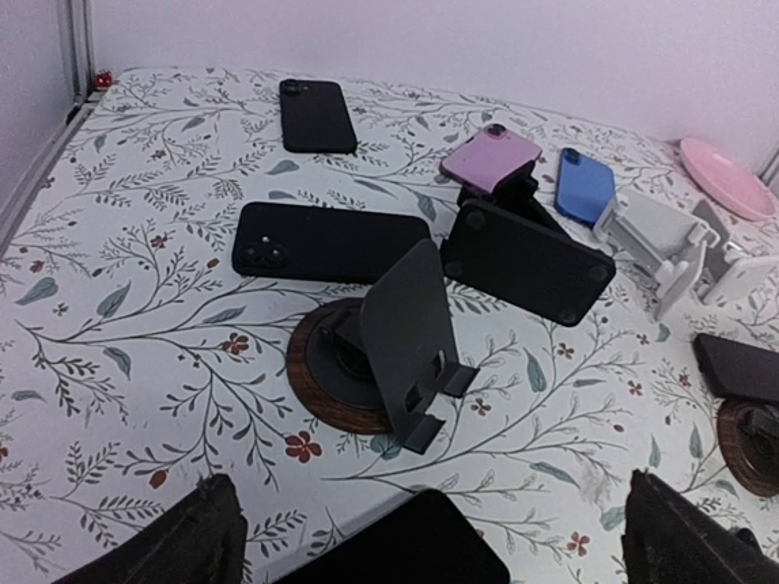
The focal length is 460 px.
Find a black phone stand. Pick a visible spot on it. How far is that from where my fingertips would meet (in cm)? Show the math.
Where the fingertips would meet: at (432, 505), depth ≈ 9.4 cm
Black phone stand: at (388, 357), depth ≈ 21.6 cm
Ahead = object depth − fingertip depth = 21.6 − 9.4 = 12.2 cm
Right of the fingertips ≈ -2.1 cm
Down from the fingertips ≈ -1.1 cm
Total distance = √(ahead² + right² + down²) = √(12.2² + (-2.1)² + (-1.1)²) = 12.4 cm
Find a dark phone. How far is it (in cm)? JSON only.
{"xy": [741, 371], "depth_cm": 34.5}
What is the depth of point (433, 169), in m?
0.44
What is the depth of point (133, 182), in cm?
32.6
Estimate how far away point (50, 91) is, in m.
0.37
